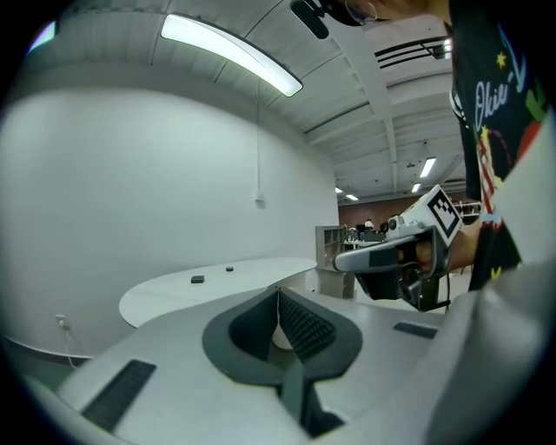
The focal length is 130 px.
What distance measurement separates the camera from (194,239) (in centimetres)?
86.3

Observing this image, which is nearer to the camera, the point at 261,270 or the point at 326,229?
the point at 261,270

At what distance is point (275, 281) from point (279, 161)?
1369mm

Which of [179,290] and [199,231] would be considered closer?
[179,290]

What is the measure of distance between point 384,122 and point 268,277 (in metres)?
2.659

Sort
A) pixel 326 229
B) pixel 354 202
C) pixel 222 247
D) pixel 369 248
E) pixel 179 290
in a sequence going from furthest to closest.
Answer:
pixel 354 202 > pixel 326 229 > pixel 222 247 > pixel 179 290 > pixel 369 248

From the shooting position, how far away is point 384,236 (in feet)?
11.184

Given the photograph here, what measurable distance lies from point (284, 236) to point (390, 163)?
3.453 metres

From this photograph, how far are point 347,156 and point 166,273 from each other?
12.099ft

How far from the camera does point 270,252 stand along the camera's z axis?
1326 millimetres

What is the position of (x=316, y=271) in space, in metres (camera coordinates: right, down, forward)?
(0.583, 0.746, 1.880)

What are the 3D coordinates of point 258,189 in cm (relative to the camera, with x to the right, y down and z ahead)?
(-20.2, -33.3, 128.4)

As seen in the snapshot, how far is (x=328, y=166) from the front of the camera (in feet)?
8.254

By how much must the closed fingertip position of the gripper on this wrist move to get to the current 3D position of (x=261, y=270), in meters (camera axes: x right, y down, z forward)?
(-0.124, 0.267, 0.725)

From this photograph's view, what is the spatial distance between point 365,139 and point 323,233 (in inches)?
81.32

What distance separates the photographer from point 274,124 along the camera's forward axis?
1501mm

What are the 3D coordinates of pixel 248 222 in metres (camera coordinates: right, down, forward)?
(-0.273, 0.001, 1.184)

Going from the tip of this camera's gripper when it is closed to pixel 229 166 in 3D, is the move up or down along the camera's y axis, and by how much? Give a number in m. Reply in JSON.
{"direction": "up", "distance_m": 0.564}

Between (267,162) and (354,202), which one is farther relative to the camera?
(354,202)

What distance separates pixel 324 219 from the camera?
2161 mm

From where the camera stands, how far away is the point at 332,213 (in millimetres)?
2410

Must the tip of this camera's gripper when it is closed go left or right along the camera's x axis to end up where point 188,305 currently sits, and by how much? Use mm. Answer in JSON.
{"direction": "left", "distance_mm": 344}

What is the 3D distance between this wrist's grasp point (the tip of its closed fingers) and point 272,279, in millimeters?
631

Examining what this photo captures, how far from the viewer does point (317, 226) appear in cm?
192.4

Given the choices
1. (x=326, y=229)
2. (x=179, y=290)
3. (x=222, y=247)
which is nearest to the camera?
(x=179, y=290)

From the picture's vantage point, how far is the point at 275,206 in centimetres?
142.5

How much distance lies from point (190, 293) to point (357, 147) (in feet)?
11.105
